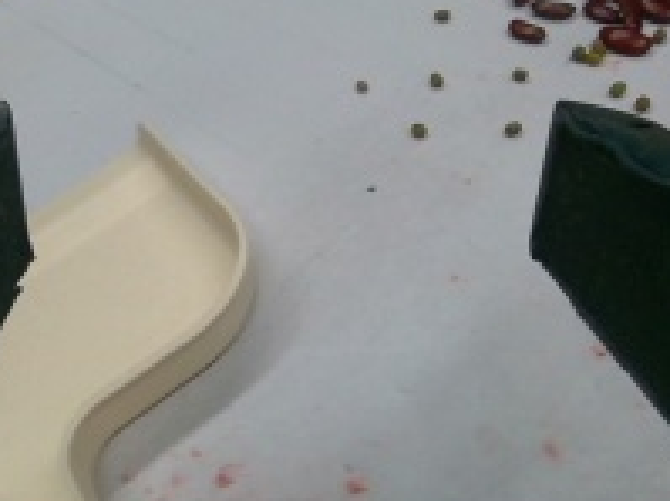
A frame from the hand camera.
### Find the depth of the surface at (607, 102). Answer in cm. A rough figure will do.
Around 25cm.

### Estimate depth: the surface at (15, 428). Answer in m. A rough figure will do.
It's roughly 0.20m from the lens.

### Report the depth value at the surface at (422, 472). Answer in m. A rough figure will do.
Its depth is about 0.18m.

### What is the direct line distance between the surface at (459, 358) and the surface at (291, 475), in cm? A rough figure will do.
approx 5cm

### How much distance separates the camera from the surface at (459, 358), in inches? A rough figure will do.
Approximately 8in.

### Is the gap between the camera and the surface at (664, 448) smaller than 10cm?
Nope

